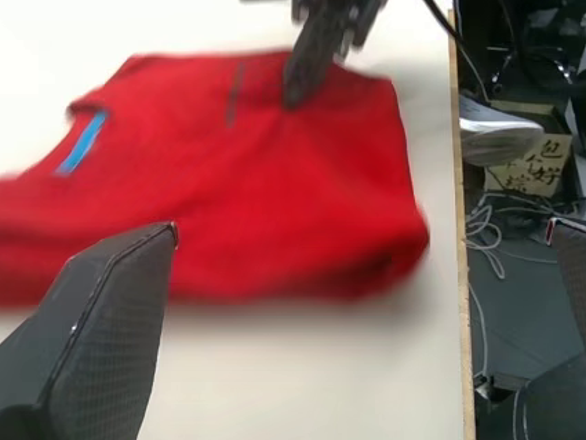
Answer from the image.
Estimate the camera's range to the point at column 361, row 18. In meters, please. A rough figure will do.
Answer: About 0.34 metres
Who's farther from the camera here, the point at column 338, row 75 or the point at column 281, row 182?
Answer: The point at column 338, row 75
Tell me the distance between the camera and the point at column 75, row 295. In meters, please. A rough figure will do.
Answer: About 0.07 metres
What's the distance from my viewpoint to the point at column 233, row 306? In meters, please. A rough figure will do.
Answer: About 0.23 metres
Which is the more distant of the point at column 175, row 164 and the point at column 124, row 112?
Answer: The point at column 124, row 112
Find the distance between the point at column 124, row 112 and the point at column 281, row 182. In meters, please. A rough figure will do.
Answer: About 0.13 metres
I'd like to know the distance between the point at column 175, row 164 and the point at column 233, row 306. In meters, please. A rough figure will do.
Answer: About 0.11 metres
